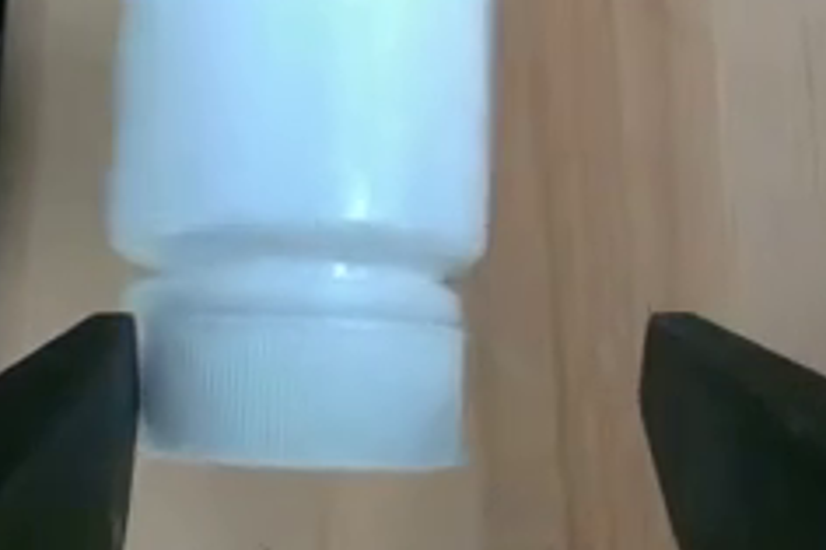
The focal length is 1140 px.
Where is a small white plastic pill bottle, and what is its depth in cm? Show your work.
Pixel: (299, 82)
Edge pixels: (117, 98), (491, 115)
Size in the image = sqrt((491 - 117)^2 + (115 - 98)^2) = 374 px
Real size ≈ 3.9 cm
Depth = focal length * real size / size in the image = 1140 * 3.9 / 374 = 11.9 cm
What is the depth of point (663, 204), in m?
0.132
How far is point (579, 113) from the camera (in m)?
0.137
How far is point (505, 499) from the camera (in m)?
0.131
